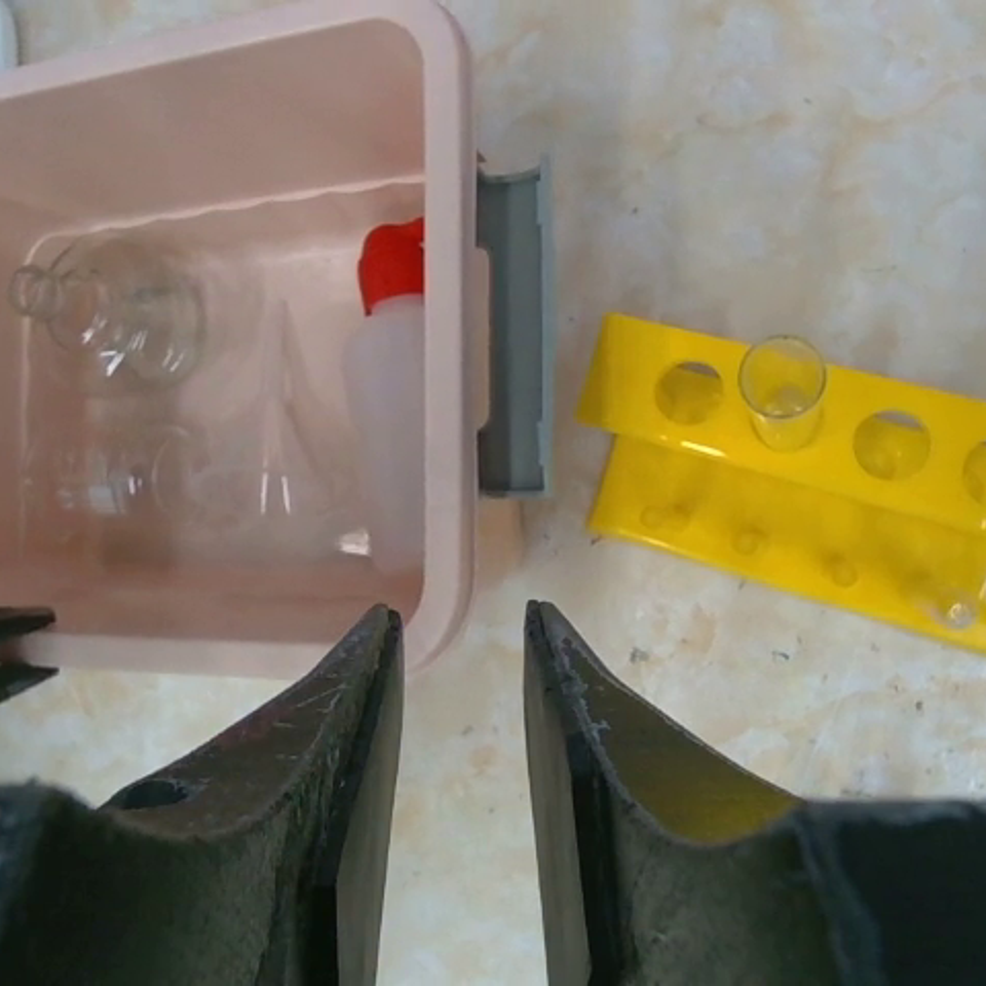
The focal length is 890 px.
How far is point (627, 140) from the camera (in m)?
0.392
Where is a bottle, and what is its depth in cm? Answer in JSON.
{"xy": [387, 348], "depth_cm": 36.8}
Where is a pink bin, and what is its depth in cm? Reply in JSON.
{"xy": [266, 132], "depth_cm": 34.1}
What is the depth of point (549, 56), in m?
0.405
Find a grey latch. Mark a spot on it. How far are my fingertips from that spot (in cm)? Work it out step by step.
Where the fingertips would meet: at (463, 621), depth: about 14.9 cm
Grey latch: at (514, 216), depth: about 27.1 cm
Ahead = object depth - fingertip depth = 27.1 - 14.9 = 12.2 cm
Right of the fingertips: about 1.2 cm
Down from the fingertips: about -10.6 cm
Straight-line distance = sqrt(ahead^2 + right^2 + down^2) = sqrt(12.2^2 + 1.2^2 + (-10.6)^2) = 16.2 cm
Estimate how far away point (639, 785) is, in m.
0.076
